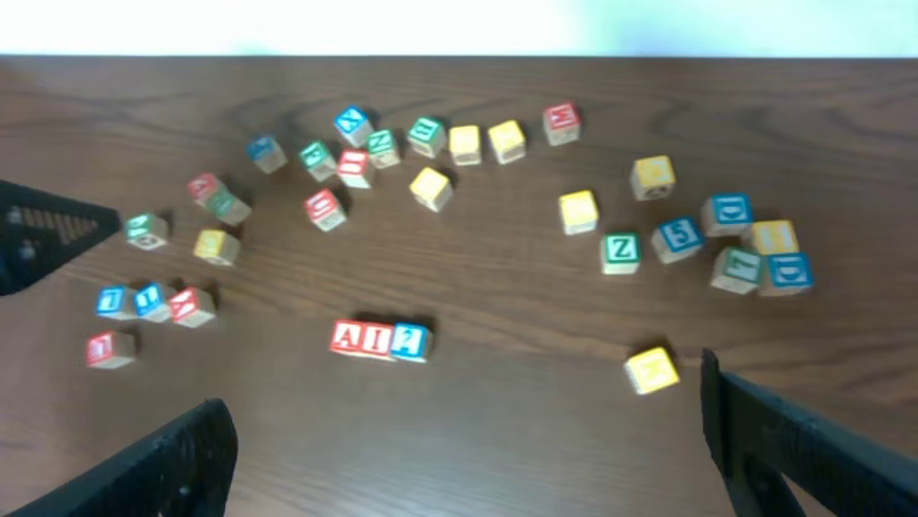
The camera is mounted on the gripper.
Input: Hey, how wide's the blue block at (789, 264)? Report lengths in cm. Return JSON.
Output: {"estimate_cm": 3.3}
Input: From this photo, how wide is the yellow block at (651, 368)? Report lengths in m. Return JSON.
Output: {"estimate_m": 0.036}
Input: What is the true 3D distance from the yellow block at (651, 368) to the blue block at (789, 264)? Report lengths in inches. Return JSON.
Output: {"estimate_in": 6.0}
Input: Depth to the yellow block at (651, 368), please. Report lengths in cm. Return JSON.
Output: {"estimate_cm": 38.8}
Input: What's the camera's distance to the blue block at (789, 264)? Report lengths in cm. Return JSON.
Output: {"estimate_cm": 39.8}
